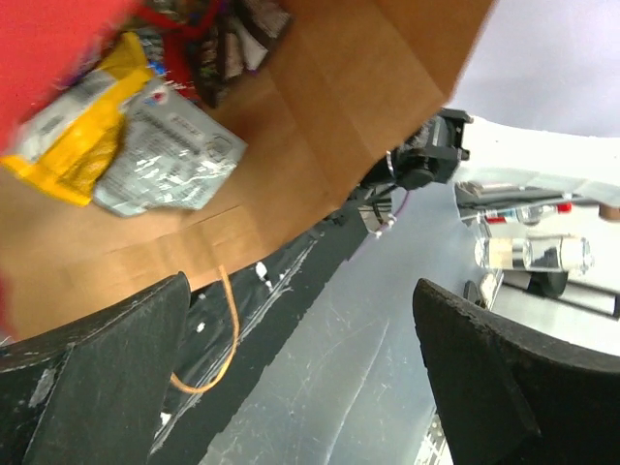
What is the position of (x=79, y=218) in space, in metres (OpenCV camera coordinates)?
(-0.160, -0.012, 0.270)

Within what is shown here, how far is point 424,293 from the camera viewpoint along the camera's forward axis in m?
0.131

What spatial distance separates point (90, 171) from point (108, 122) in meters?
0.039

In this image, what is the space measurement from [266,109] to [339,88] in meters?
0.084

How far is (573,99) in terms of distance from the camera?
1.996 feet

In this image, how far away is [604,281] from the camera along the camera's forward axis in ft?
6.171

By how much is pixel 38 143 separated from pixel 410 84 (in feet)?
0.814

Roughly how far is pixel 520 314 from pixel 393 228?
80.53 inches

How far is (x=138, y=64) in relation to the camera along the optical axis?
0.940ft

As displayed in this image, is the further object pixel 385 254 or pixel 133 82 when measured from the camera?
pixel 385 254

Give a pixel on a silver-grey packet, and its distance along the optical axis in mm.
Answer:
[170, 161], 290 mm

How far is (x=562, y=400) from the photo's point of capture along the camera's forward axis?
0.201 ft

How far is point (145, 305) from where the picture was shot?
0.109 meters

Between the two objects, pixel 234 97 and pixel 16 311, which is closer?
pixel 16 311

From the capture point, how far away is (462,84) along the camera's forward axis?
0.680 metres

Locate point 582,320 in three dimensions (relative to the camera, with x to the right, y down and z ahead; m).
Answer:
(1.491, 0.454, 2.000)

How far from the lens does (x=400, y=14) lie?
0.239 meters

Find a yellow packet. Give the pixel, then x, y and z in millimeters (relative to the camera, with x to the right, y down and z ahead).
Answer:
(68, 136), at (-161, -68, 259)

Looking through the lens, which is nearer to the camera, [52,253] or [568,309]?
[52,253]
